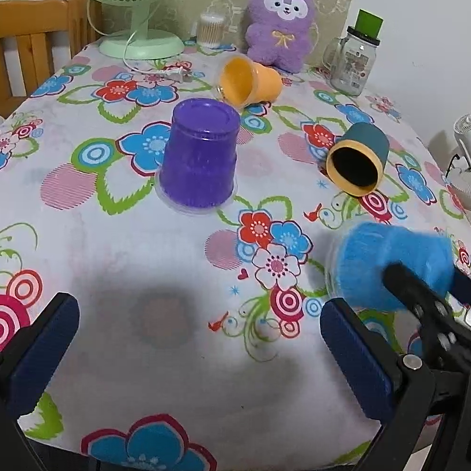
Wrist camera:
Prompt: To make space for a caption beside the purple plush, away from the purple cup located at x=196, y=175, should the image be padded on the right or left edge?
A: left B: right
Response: B

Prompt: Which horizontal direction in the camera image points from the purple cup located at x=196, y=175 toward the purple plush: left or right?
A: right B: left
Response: A

